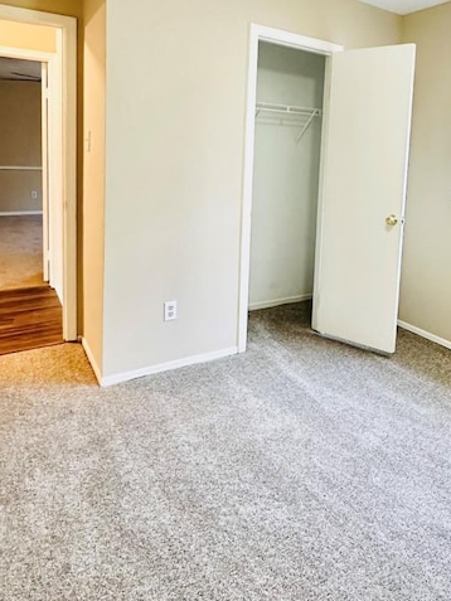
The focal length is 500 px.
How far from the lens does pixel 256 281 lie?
14.9ft

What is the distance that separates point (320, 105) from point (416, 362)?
8.17 feet

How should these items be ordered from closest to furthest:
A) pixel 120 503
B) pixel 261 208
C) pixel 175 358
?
1. pixel 120 503
2. pixel 175 358
3. pixel 261 208

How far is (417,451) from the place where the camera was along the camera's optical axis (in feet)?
7.91

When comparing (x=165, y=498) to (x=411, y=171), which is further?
(x=411, y=171)

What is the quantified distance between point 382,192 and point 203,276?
1355 mm

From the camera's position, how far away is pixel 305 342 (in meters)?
3.74

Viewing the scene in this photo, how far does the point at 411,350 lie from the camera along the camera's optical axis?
11.7ft

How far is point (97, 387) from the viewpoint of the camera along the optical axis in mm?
3094

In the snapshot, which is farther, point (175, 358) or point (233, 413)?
point (175, 358)

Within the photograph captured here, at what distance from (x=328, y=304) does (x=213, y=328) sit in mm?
966

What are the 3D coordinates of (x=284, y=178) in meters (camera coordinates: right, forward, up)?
(0.55, 4.43, 1.12)

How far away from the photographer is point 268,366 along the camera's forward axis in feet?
11.0

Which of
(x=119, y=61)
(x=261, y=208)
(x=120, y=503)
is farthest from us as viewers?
(x=261, y=208)

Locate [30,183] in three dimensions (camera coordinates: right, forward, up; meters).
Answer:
(-3.55, 9.68, 2.22)

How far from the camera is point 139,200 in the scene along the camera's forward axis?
2.94 meters

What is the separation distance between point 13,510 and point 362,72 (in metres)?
3.16

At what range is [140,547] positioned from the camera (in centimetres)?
191

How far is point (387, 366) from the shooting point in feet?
10.9

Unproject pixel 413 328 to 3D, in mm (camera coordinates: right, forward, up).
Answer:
(1549, 3947, -220)

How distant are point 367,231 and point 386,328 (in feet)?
2.30

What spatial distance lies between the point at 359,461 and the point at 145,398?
1.24m

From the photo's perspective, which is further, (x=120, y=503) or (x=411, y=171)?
(x=411, y=171)
